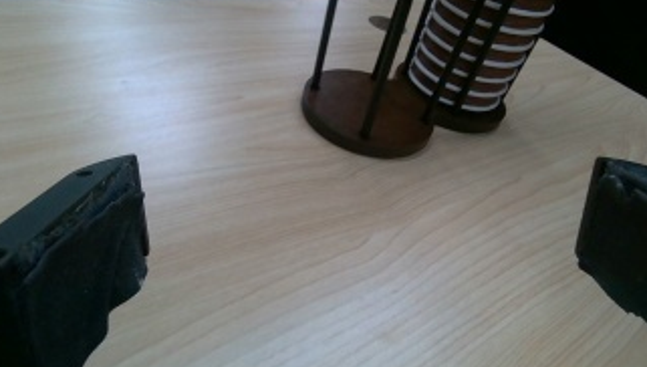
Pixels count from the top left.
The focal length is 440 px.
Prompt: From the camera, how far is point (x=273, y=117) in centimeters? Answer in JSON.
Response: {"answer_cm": 32.5}

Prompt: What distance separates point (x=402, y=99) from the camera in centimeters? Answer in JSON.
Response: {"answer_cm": 36.5}

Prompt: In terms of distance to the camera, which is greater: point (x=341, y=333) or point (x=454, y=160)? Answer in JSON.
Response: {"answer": "point (x=454, y=160)"}

